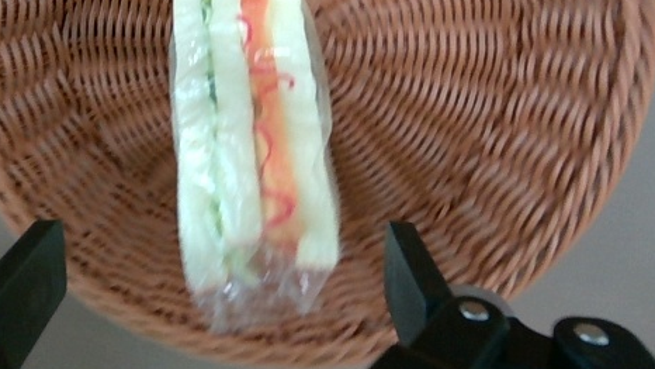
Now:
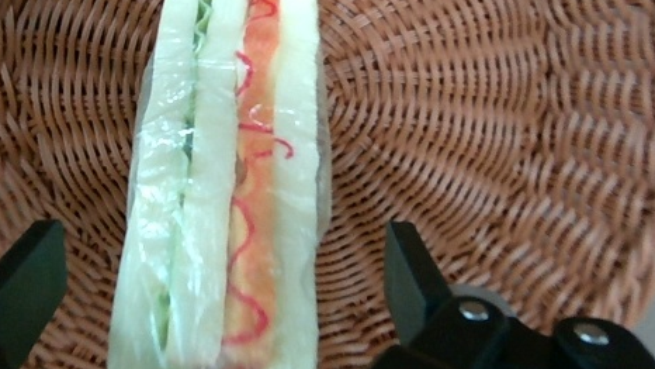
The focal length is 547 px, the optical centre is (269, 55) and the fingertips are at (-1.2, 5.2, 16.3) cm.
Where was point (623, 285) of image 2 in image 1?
[601, 143]
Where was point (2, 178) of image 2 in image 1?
[78, 162]
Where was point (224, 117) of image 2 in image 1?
[236, 66]
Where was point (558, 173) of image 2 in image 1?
[541, 66]
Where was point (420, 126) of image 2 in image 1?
[412, 50]
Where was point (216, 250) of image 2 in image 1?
[246, 162]
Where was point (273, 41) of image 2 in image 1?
[264, 1]
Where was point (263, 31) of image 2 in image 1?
out of view
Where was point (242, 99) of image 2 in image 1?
[248, 50]
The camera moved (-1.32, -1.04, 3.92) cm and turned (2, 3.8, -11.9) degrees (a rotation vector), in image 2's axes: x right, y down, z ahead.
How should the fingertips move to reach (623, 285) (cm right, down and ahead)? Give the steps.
In image 1: (601, 143)
Lens distortion: small
Without the rotation = (601, 143) rotated by (-2, -3.8, 11.9) degrees = (530, 220)
Disparity in x = 530 − 623 = -93 px
Pixels from centre = 530 − 269 = 261 px
Depth = (focal length × move right − pixels from centre × move ahead) ÷ disparity = (547 × (-1.32) − 261 × 3.92) ÷ (-93) = (-722.04 − 1023.12) ÷ (-93) = -1745.16 ÷ (-93) = 18.8 cm
Right of the camera = (x − centre x) × depth ÷ focal length = (623 − 269) × 18.8 ÷ 547 = 12.2 cm
Down from the camera = (y − centre y) × depth ÷ focal length = (285 − 55) × 18.8 ÷ 547 = 7.9 cm
Offset = (right, down, depth) − fingertips = (12.2, 7.9, 18.8) − (-1.2, 5.2, 16.3) = (13.4, 2.7, 2.5) cm
Between the fingers? no
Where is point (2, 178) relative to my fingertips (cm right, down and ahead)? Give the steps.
In image 1: (78, 162)
Lens distortion: small
Without the rotation = (78, 162) rotated by (-2, -3.8, 11.9) degrees = (14, 138)
Disparity in y = 138 − 178 = -40 px
Pixels from centre = 138 − 55 = 83 px
Depth = (focal length × move down − pixels from centre × move ahead) ÷ disparity = (547 × (-1.04) − 83 × 3.92) ÷ (-40) = (-568.88 − 325.36) ÷ (-40) = -894.24 ÷ (-40) = 22.4 cm
Right of the camera = (x − centre x) × depth ÷ focal length = (2 − 269) × 22.4 ÷ 547 = -10.9 cm
Down from the camera = (y − centre y) × depth ÷ focal length = (178 − 55) × 22.4 ÷ 547 = 5.0 cm
Offset = (right, down, depth) − fingertips = (-10.9, 5.0, 22.4) − (-1.2, 5.2, 16.3) = (-9.7, -0.2, 6.1) cm
Between the fingers? no
